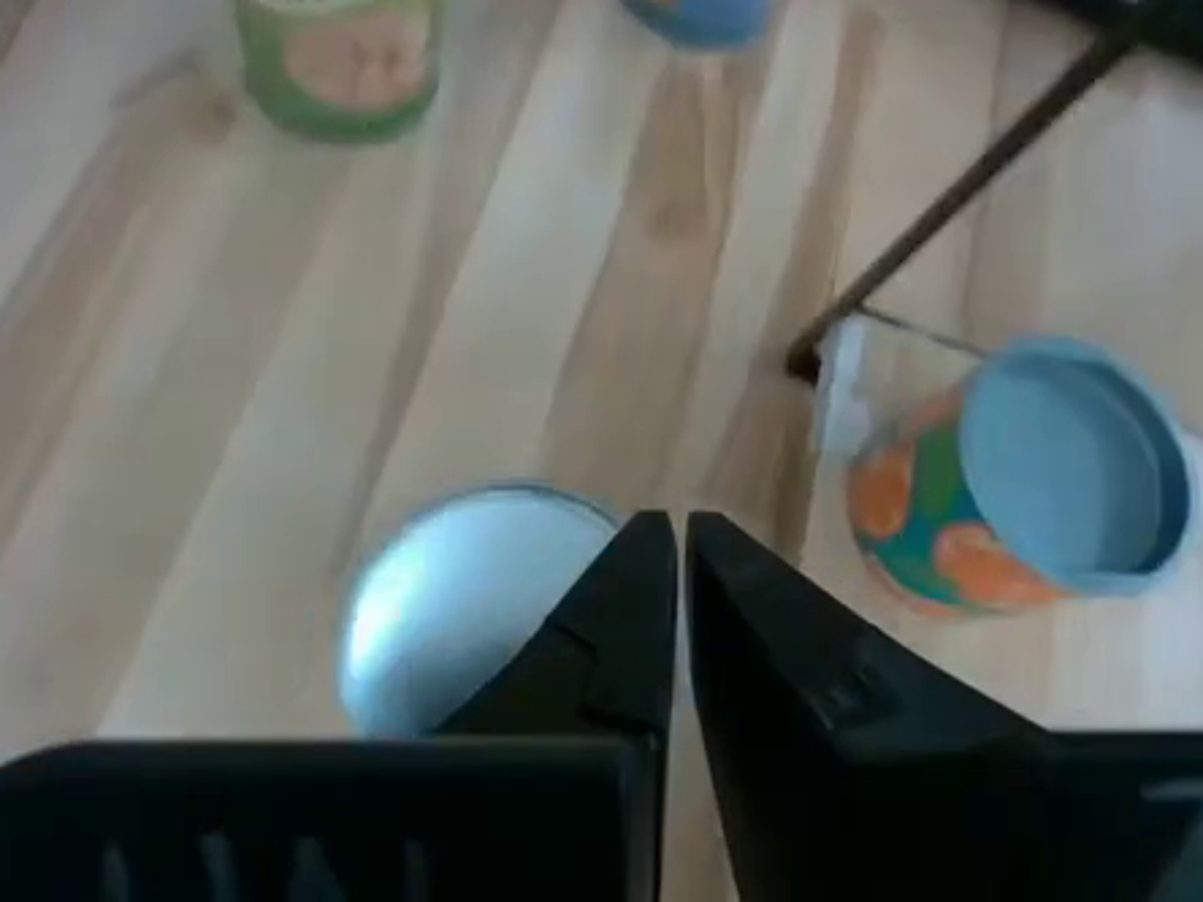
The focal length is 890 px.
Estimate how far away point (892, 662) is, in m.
0.068
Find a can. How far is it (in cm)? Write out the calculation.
Position in the image: (1025, 486)
Endpoints: (1002, 354), (1038, 606)
Size in pixels = √((1038 − 1002)² + (606 − 354)²) = 255 px
Actual size ≈ 6.0 cm
Distance from the camera = focal length × actual size / size in pixels = 890 × 6.0 / 255 = 20.9 cm
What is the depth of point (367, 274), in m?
0.292
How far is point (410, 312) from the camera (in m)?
0.291
